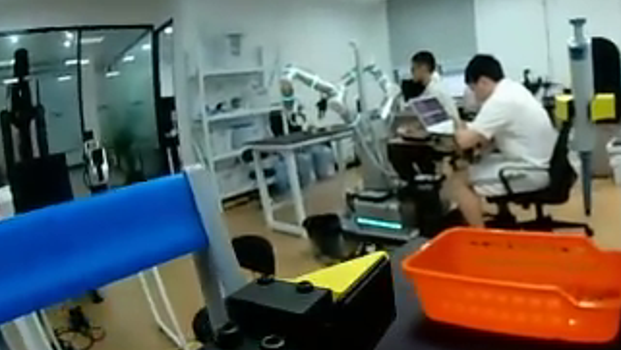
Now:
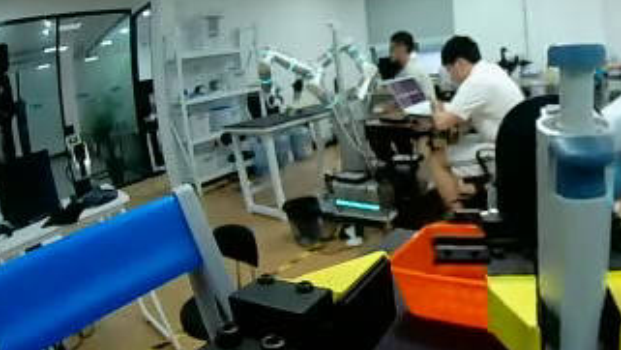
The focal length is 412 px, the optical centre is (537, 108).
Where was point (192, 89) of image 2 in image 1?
[214, 106]
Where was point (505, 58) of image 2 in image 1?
[529, 80]
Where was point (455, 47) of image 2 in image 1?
[478, 65]
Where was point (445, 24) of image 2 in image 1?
[468, 47]
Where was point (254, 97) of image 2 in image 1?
[276, 116]
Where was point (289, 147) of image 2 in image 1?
[311, 167]
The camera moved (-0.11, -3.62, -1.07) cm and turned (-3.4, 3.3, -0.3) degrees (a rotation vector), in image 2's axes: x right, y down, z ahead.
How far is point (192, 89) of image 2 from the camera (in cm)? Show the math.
In image 1: (214, 106)
Lens distortion: too large to triangulate
Depth by eye: about 333.6 cm
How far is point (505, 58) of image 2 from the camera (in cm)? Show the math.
In image 1: (529, 80)
Lens distortion: small
Without the rotation = (529, 80) rotated by (3.4, -3.3, 0.3) degrees = (505, 55)
Disparity in y = 55 - 58 = -3 px, too small to triangulate
Depth by eye: about 477.2 cm
